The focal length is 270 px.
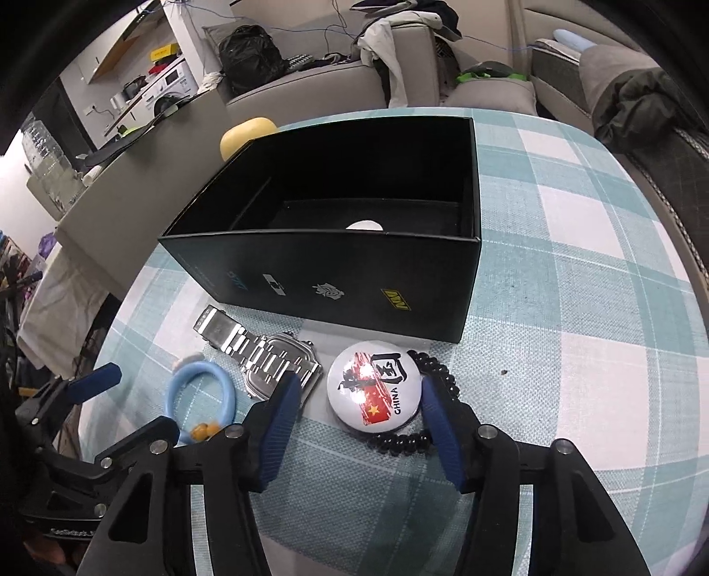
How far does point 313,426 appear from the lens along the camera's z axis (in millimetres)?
125

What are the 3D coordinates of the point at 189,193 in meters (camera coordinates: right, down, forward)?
(-0.280, -0.183, 0.348)

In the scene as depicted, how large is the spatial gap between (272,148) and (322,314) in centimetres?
14.4

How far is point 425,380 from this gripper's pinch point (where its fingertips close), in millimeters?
32

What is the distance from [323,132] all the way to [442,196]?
0.322 ft

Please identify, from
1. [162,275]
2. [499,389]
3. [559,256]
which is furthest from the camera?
[162,275]

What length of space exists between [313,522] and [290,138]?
24.3cm

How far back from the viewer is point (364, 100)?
98.3cm

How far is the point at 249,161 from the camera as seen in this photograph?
0.182m

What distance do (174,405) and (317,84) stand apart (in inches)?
53.50

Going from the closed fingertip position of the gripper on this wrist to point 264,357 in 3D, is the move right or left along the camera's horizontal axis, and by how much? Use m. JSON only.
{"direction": "left", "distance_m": 0.052}

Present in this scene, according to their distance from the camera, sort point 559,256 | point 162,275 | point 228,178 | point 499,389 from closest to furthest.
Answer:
point 499,389 < point 559,256 < point 228,178 < point 162,275

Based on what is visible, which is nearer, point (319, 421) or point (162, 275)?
point (319, 421)

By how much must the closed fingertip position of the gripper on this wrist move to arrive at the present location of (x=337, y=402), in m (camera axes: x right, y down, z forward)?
(-0.012, 0.006, -0.014)

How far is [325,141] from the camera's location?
170 mm

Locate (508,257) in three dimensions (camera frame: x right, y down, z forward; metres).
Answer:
(0.093, -0.032, 0.155)

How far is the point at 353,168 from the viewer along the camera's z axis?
186 millimetres

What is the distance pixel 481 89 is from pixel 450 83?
1.202 ft

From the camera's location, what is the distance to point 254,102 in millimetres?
1056

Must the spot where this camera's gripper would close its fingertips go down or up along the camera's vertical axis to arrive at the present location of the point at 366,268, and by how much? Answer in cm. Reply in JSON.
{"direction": "up", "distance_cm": 5.1}

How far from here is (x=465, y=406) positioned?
85 millimetres

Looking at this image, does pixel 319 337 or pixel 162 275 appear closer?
pixel 319 337

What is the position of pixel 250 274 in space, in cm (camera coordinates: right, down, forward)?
(-5.8, -1.7, 13.2)

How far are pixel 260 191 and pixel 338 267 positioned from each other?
0.478 ft

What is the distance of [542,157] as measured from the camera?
213mm

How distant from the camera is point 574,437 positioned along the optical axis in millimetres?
92

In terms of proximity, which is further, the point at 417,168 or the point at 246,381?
the point at 417,168
